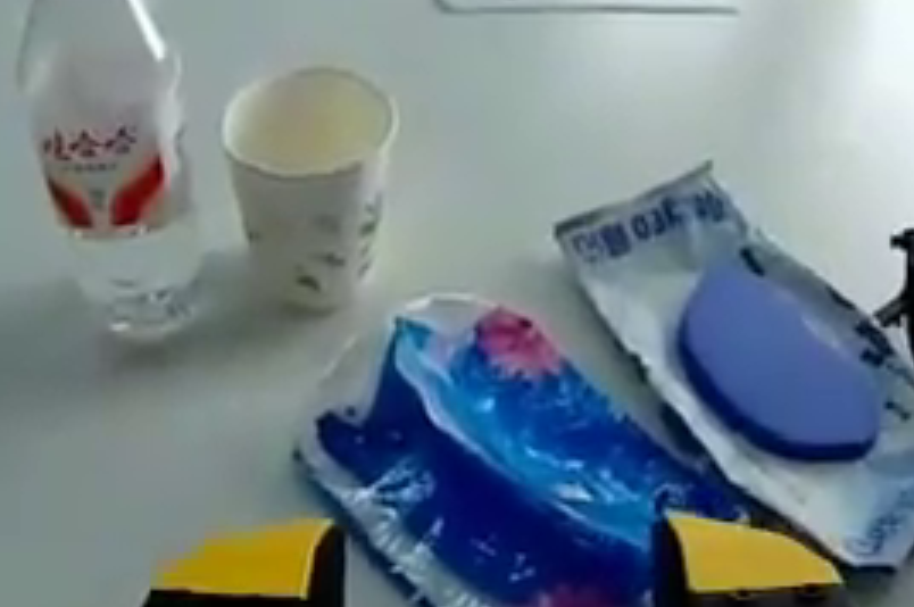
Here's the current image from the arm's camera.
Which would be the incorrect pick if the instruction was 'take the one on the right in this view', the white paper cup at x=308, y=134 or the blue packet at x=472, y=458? the white paper cup
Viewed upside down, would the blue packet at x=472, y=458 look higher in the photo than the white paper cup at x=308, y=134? yes
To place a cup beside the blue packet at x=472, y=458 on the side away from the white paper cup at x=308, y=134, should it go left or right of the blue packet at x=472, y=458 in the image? right
